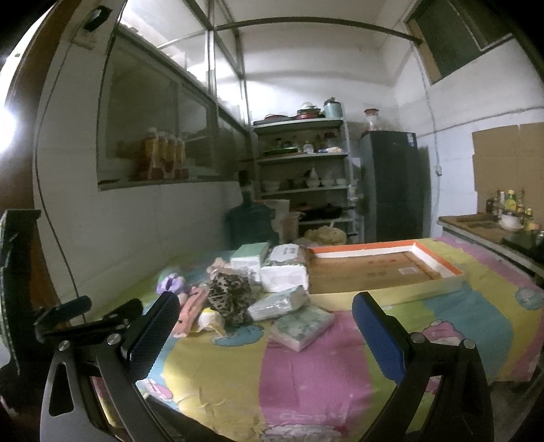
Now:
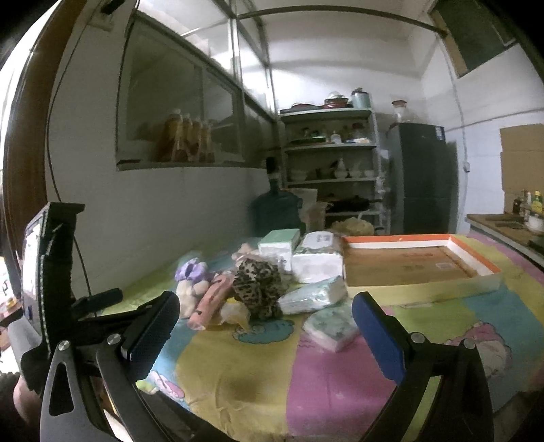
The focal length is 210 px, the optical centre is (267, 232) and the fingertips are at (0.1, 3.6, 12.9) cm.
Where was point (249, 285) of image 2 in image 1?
[222, 296]
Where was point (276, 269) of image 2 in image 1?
[246, 281]
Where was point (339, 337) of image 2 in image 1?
[301, 338]
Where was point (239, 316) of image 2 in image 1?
[215, 323]
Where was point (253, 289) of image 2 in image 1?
[225, 299]
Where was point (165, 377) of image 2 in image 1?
[154, 381]
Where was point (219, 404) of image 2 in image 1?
[204, 400]
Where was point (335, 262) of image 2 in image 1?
[299, 273]
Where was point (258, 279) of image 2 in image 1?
[229, 291]
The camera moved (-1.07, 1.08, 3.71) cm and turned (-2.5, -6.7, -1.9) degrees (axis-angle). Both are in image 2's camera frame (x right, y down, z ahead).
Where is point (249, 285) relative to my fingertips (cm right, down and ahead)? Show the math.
Same point in image 1: (222, 296)
Lens distortion: small
With the camera's turn undone = (222, 296) rotated by (2.5, 6.7, 1.9) degrees = (246, 284)
Parallax in x = 246 - 249 = -3 px, too small to triangulate
Depth by eye ~ 26.0 cm
Right of the camera ~ -2.3 cm
Down from the camera ~ 6.8 cm
Offset = (right, down, depth) - fingertips = (-2.3, 6.8, 26.0) - (0.1, 3.6, 12.9) = (-2.4, 3.2, 13.1) cm
Would the fingertips close on that exact spot? no
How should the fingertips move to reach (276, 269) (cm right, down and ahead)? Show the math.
Same point in image 1: (246, 281)
Lens distortion: small
With the camera's turn undone = (246, 281) rotated by (2.5, 6.7, 1.9) degrees = (269, 271)
Parallax in x = 269 - 276 = -7 px, too small to triangulate
Depth by eye ~ 30.8 cm
Right of the camera ~ 1.3 cm
Down from the camera ~ 5.6 cm
Offset = (right, down, depth) - fingertips = (1.3, 5.6, 30.8) - (0.1, 3.6, 12.9) = (1.2, 2.0, 17.9) cm
Would the fingertips close on that exact spot? no
